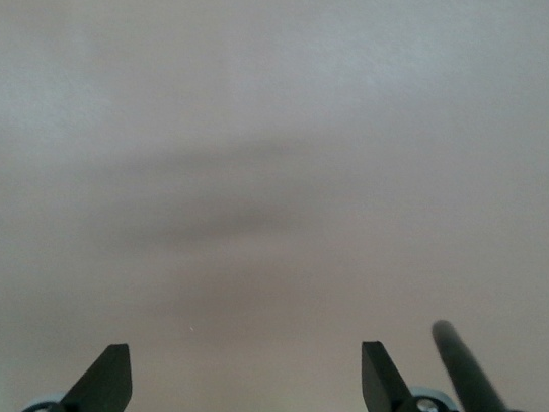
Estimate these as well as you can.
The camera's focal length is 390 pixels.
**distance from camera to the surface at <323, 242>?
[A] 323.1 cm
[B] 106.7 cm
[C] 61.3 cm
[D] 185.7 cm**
[C] 61.3 cm

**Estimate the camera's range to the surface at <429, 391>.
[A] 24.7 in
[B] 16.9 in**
[A] 24.7 in

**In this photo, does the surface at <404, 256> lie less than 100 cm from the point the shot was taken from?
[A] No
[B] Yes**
[B] Yes

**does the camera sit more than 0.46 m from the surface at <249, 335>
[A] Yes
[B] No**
[A] Yes

